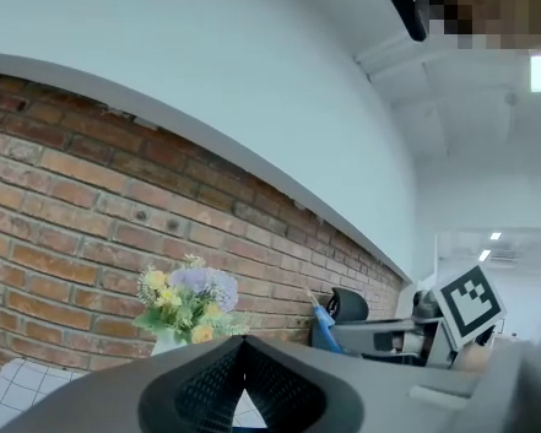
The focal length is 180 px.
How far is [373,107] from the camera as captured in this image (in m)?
1.242

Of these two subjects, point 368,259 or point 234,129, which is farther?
point 368,259

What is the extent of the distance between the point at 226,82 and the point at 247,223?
0.409 m

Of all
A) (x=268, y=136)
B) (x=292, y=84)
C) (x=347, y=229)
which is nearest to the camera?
(x=268, y=136)

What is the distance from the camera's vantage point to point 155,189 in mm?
418

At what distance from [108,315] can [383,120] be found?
6.446ft

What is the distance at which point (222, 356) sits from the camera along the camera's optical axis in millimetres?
71

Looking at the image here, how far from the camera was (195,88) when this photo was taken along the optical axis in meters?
0.370

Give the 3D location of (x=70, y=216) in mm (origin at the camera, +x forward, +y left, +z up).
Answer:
(276, 444, 18)

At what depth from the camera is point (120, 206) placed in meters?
0.358

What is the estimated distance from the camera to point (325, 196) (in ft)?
2.129

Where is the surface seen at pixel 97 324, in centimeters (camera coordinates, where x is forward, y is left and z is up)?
(27.4, 40.5, -24.6)

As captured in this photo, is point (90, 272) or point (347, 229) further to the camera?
point (347, 229)

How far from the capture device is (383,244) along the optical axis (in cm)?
103.8

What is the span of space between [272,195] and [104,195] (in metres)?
0.518

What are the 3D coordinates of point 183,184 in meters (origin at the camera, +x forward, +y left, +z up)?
(0.468, 0.233, 0.092)

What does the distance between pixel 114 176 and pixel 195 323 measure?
0.391m

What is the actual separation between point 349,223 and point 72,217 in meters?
0.917

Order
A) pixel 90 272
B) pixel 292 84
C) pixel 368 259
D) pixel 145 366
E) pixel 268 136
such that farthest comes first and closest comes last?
1. pixel 368 259
2. pixel 292 84
3. pixel 268 136
4. pixel 90 272
5. pixel 145 366

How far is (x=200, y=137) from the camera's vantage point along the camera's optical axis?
1.420 feet

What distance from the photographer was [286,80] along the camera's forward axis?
58.8 centimetres

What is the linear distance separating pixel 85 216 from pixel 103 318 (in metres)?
0.250

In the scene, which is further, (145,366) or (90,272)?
(90,272)
